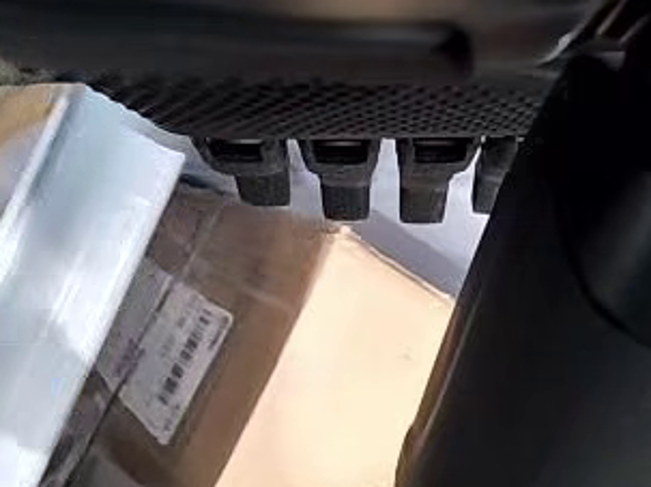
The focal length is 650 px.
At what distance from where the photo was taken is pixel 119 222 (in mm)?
181

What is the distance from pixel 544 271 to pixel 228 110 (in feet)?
0.177

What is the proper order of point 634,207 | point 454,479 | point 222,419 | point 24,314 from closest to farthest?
point 634,207 < point 454,479 < point 24,314 < point 222,419

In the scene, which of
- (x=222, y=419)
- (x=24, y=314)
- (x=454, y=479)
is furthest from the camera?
(x=222, y=419)

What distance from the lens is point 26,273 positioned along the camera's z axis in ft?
0.600

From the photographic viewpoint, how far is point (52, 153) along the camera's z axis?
18.1 cm

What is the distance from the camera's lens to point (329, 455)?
1.074 ft

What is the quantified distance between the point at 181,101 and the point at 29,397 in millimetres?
125

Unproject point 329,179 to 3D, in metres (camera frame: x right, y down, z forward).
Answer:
(0.001, -0.015, 0.153)

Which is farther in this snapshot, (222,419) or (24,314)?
(222,419)

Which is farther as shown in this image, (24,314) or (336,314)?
(336,314)

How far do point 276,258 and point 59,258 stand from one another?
149 millimetres

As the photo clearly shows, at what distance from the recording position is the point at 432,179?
13.9 centimetres

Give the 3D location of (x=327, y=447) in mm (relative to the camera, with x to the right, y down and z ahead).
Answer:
(1, 102, 326)

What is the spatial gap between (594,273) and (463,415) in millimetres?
25

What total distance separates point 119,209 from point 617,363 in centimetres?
14.9

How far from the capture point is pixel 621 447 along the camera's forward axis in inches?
2.44

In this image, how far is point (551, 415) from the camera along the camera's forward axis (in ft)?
0.212

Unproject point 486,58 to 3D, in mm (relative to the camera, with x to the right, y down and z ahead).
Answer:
(15, -17, 61)

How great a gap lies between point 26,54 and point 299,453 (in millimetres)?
279

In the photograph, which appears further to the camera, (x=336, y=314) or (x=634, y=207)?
(x=336, y=314)

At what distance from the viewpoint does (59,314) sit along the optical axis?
0.601 ft

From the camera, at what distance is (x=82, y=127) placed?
7.10 inches
